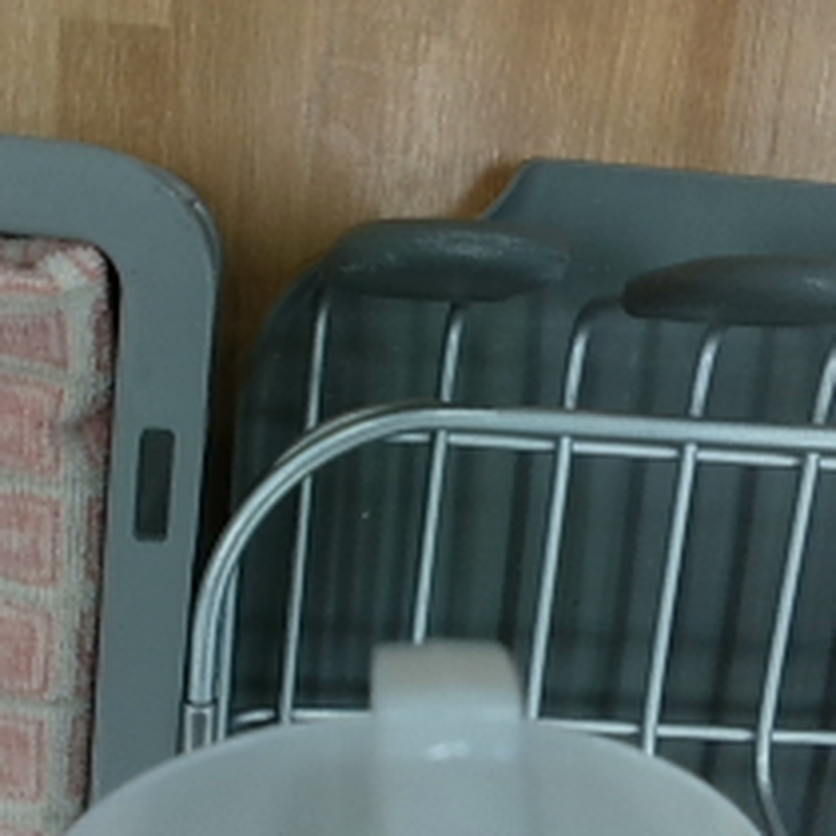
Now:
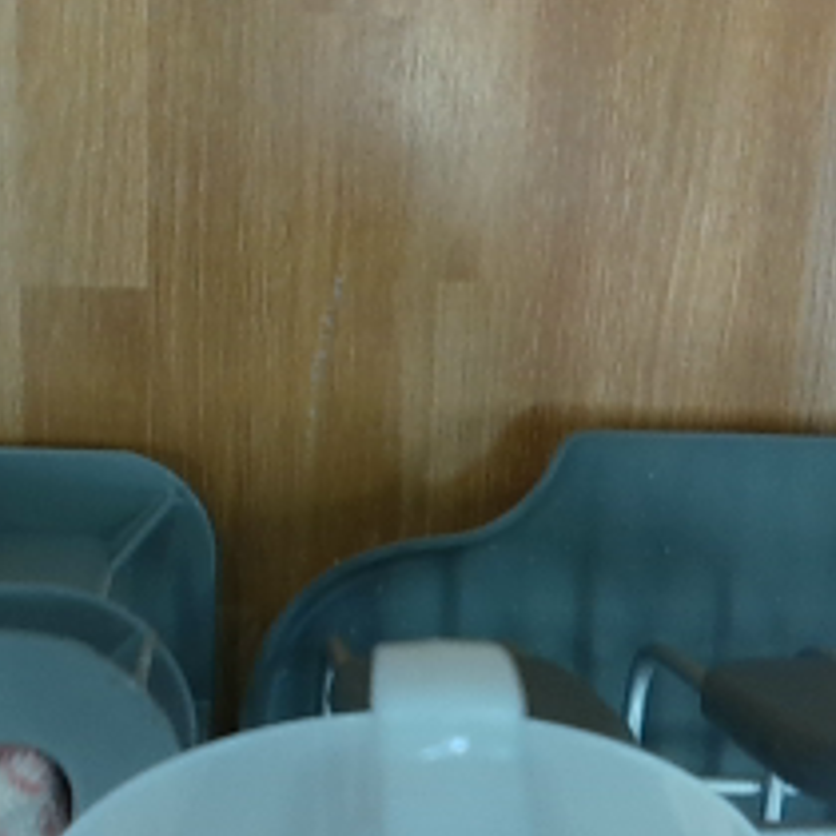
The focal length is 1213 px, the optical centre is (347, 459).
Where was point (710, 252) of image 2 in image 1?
[654, 24]
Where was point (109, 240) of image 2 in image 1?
out of view
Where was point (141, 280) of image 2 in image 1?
[163, 19]
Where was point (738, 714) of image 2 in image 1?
[653, 288]
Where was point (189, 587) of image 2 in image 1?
hidden
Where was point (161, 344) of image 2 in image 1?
[179, 78]
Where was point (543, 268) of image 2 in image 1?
[511, 30]
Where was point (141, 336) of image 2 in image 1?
[162, 69]
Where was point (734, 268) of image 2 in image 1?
[674, 40]
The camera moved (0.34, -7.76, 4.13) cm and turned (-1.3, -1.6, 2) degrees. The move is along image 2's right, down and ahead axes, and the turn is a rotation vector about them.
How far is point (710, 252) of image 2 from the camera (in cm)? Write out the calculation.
Match in image 1: (654, 24)
Lens distortion: small
Corrected for the turn = (654, 24) rotated by (1.3, 1.6, -2) degrees = (677, -22)
Shift in y = -22 - 252 = -274 px
Pixels from centre = -22 - 459 = -481 px
Depth = (focal length * move down - pixels from centre * move ahead) / shift = (1213 * (-7.76) - (-481) * 4.13) / (-274) = (-9412.88 - (-1986.53)) / (-274) = -7426.35 / (-274) = 27.1 cm
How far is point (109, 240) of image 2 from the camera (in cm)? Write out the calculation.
Match in image 1: out of view, so can't triangulate
Depth by eye ~ 26.4 cm
